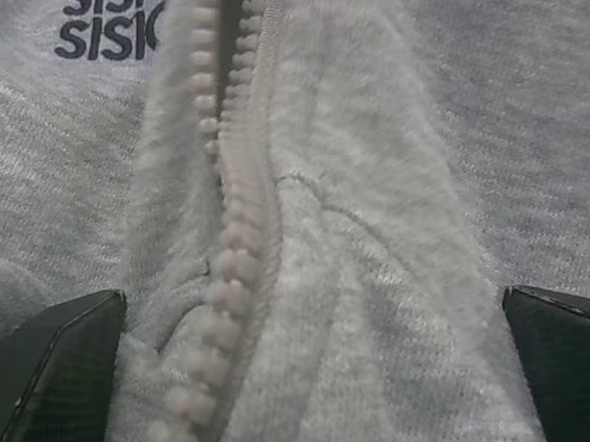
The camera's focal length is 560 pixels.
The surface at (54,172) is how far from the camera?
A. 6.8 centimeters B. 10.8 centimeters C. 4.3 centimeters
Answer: B.
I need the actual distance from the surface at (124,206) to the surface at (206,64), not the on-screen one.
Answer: 3.1 centimeters
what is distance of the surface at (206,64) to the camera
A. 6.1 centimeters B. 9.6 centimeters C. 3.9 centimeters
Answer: B.
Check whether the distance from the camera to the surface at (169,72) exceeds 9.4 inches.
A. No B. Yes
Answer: A.
